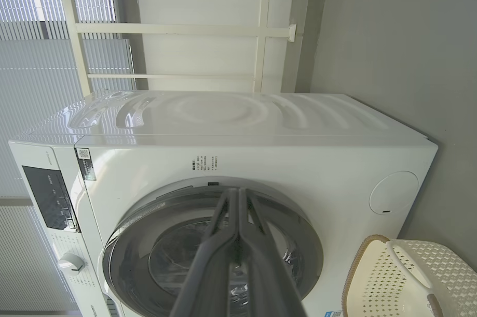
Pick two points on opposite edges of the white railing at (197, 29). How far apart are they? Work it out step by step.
True size ~ 86.7 cm
Opposite edges: (69, 32), (295, 27)
Size in pixels = sqrt((295 - 69)**2 + (32 - 27)**2) = 226 px
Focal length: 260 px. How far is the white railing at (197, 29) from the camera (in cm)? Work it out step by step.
Distance = focal length * true size / size in pixels = 260 * 86.7 / 226 = 99.7 cm
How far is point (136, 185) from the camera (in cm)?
43.1
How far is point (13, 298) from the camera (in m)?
1.670
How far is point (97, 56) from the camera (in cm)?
105.2
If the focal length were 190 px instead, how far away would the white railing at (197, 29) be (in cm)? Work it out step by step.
Distance = focal length * true size / size in pixels = 190 * 86.7 / 226 = 72.9 cm
